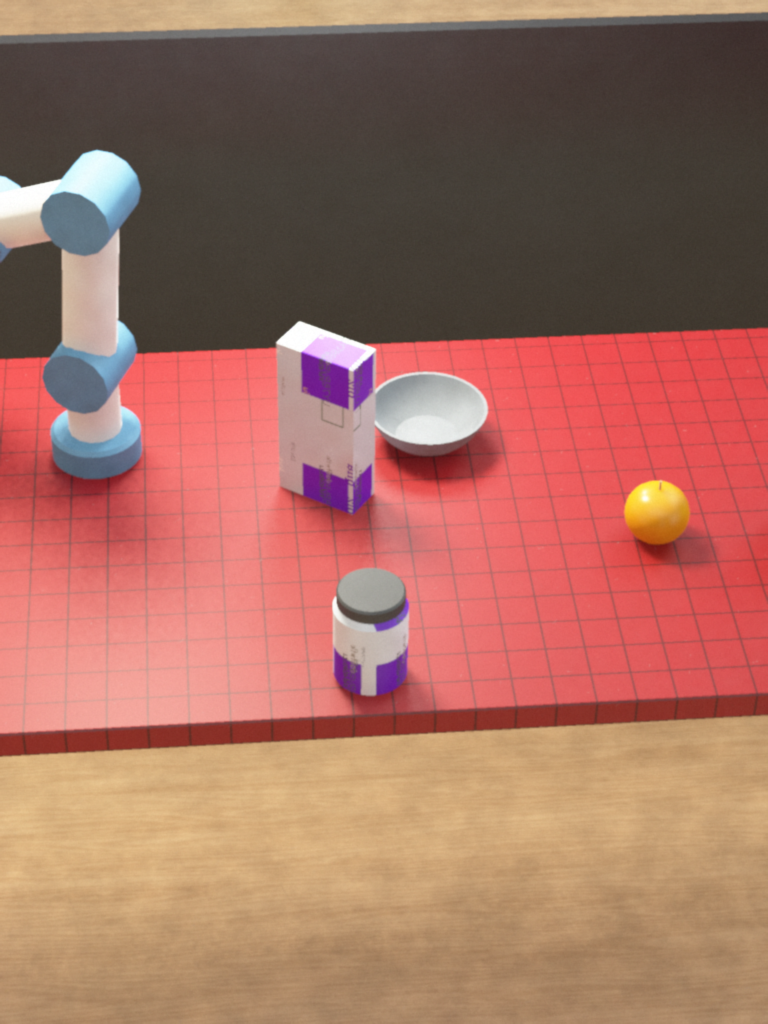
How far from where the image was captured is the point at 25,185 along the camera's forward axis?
2669mm

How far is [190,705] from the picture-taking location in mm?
2063

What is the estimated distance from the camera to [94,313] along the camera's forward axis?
2.198m

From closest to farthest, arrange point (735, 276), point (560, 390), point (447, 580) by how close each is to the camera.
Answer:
point (447, 580) < point (560, 390) < point (735, 276)

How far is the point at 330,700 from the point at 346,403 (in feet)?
0.986

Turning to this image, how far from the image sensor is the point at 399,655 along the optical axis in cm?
205.2

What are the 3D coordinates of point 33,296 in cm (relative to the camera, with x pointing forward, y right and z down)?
(276.9, -42.7, -26.2)

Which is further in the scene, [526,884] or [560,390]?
[526,884]

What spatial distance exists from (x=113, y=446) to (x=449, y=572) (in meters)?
0.370

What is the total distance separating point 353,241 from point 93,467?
1.968 feet

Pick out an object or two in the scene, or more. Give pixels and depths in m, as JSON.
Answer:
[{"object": "box", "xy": [326, 417], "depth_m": 2.213}, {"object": "jar", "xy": [370, 631], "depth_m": 2.017}]

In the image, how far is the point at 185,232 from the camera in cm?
273.0

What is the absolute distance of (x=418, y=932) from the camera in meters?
2.926

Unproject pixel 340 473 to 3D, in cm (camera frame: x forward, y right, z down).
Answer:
(224.7, -4.3, -3.8)

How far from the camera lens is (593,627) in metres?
2.150

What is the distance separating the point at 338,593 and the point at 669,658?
0.326 meters

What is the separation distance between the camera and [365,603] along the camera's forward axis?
2.016 metres

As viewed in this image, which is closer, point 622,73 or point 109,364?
point 109,364
